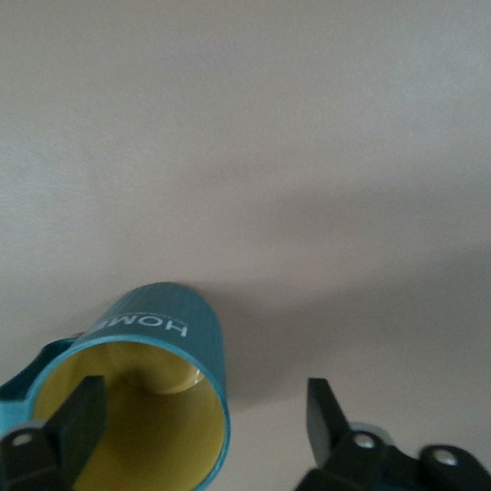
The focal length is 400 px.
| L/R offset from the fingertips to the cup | left by 0.8 in |
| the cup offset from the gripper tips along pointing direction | 1.6 in |
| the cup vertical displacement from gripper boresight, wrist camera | down by 1.8 in |
